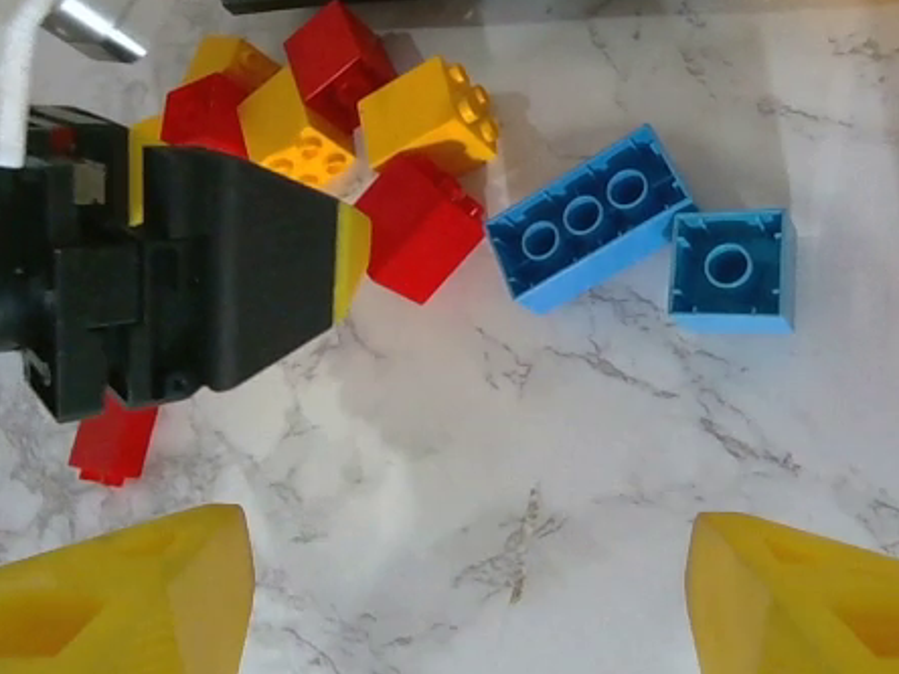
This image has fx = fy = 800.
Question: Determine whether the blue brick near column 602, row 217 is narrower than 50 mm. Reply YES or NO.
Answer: YES

